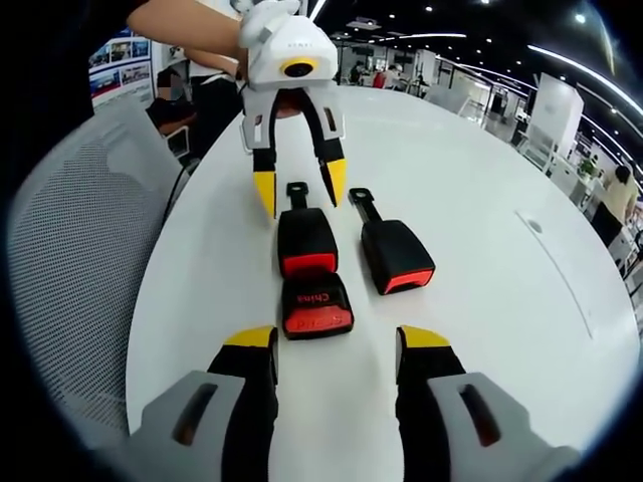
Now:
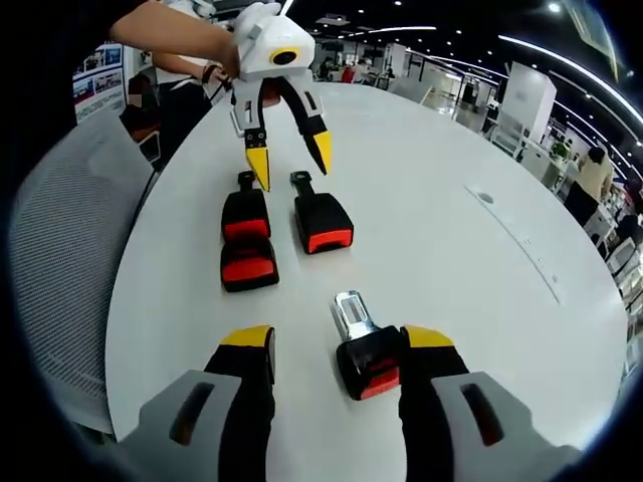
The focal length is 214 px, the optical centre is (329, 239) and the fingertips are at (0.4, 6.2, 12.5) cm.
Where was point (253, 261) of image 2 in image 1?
[325, 309]
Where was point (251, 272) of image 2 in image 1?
[323, 323]
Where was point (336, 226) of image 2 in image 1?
[416, 265]
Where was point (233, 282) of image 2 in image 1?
[299, 333]
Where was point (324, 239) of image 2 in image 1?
[402, 280]
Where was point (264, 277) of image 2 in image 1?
[339, 328]
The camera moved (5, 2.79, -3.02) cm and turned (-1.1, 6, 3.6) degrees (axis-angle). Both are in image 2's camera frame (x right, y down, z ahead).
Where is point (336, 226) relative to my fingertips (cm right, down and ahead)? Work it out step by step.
Match in image 1: (416, 265)
Lens distortion: too large to triangulate
Depth by eye ≈ 20.6 cm
Right of the camera = (x - centre x) · depth / focal length = (336 - 329) · 20.6 / 214 = 0.7 cm
Down from the camera = (y - centre y) · depth / focal length = (226 - 239) · 20.6 / 214 = -1.3 cm
Offset = (right, down, depth) - fingertips = (0.7, -1.3, 20.6) - (0.4, 6.2, 12.5) = (0.3, -7.5, 8.1) cm
Between the fingers? no
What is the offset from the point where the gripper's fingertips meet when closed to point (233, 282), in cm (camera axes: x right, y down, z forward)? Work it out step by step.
Match in image 1: (299, 333)
Lens distortion: small
With the camera's turn undone = (299, 333) rotated by (1.1, -6, -3.6) degrees = (282, 332)
Disparity in y = 332 - 282 = 50 px
Pixels from centre = 332 - 239 = 93 px
Depth = (focal length · move down - pixels from centre · move ahead) / disparity = (214 · 2.79 - 93 · (-3.02)) / 50 = (597.06 - (-280.86)) / 50 = 877.92 / 50 = 17.6 cm
Right of the camera ≈ -8.6 cm
Down from the camera ≈ 3.8 cm
Offset = (right, down, depth) - fingertips = (-8.6, 3.8, 17.6) - (0.4, 6.2, 12.5) = (-9.0, -2.4, 5.1) cm
Between the fingers? no
